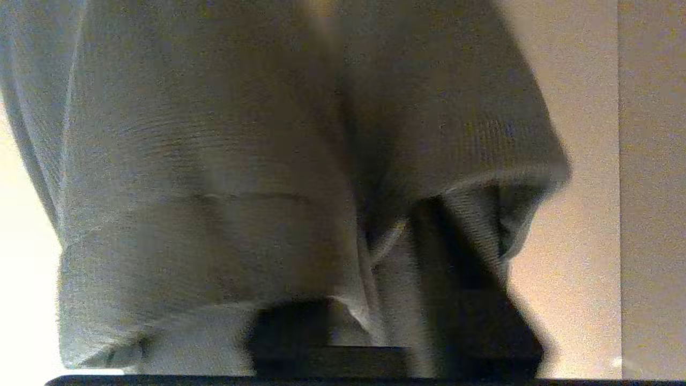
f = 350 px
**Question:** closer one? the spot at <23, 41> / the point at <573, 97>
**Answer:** the spot at <23, 41>

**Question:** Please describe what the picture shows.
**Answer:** The picture shows a close, somewhat blurry view of draped grey ribbed fabric in front of a pale background, with dark shapes along the bottom edge.

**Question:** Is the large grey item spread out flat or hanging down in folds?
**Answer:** It is hanging down in loose folds.

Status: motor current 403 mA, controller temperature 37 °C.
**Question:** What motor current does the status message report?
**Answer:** The reported motor current is 403 mA.

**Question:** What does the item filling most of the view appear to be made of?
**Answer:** It appears to be made of a soft, ribbed fabric.

